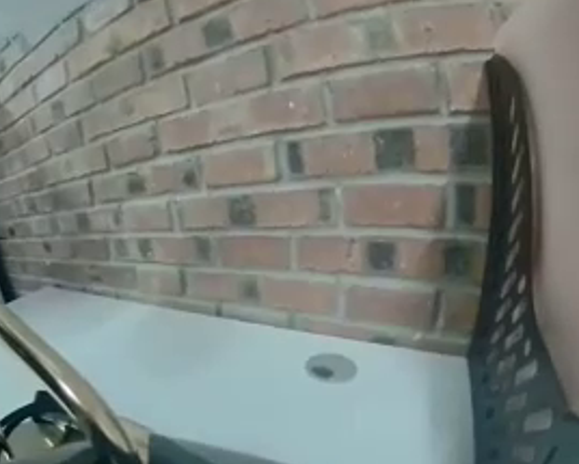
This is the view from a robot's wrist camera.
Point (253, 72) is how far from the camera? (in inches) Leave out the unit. 16
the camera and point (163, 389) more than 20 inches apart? No.
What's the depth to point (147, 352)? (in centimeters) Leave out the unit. 40
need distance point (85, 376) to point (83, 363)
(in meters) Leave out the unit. 0.04
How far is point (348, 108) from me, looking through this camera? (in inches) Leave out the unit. 15
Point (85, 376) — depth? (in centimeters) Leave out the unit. 34
